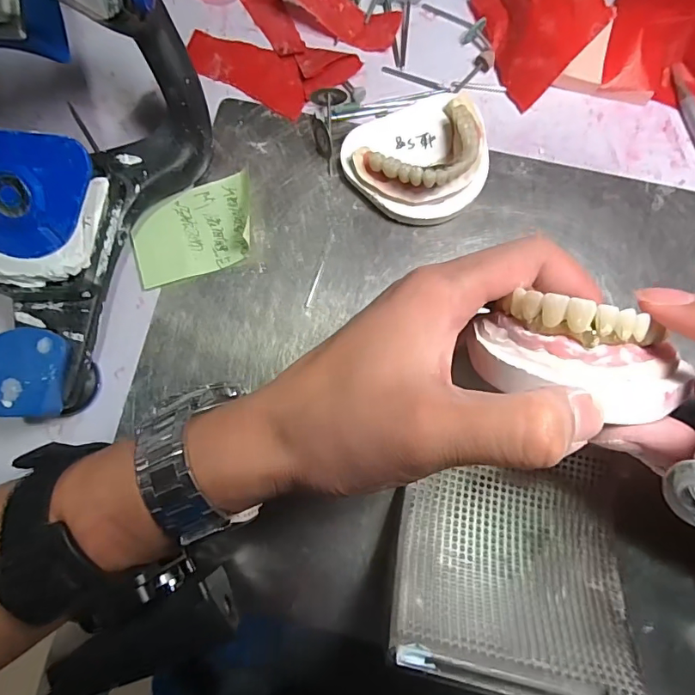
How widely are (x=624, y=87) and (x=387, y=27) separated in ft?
0.458

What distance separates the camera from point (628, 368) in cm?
14.9

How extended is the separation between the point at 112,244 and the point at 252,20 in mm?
166

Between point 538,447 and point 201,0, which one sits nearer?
point 538,447

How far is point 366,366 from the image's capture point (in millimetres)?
154

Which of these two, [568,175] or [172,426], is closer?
[172,426]

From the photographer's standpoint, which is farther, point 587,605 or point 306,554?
point 306,554

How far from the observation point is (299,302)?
0.257 m

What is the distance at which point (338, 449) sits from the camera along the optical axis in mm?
147

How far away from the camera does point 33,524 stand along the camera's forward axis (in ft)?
0.579

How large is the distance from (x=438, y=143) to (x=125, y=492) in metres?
0.227

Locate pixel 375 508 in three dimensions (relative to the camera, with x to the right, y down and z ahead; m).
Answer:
(0.014, 0.080, 0.238)

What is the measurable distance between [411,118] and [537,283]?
14.5 cm

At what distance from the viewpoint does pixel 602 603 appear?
20.1 cm

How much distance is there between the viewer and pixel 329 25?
0.916 ft

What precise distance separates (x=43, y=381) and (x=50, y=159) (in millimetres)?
95

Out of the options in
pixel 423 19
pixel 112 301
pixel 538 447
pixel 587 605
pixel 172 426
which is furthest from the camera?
pixel 423 19

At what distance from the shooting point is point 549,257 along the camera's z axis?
0.164 meters

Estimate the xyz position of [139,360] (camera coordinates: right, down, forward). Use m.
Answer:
(-0.111, 0.007, 0.255)

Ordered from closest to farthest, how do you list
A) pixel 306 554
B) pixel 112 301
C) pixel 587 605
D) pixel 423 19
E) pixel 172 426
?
pixel 172 426 < pixel 587 605 < pixel 306 554 < pixel 112 301 < pixel 423 19

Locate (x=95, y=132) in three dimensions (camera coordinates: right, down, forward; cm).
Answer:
(-14.6, -12.4, 27.6)

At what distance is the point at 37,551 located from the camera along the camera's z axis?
174mm

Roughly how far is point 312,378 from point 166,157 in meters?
0.164
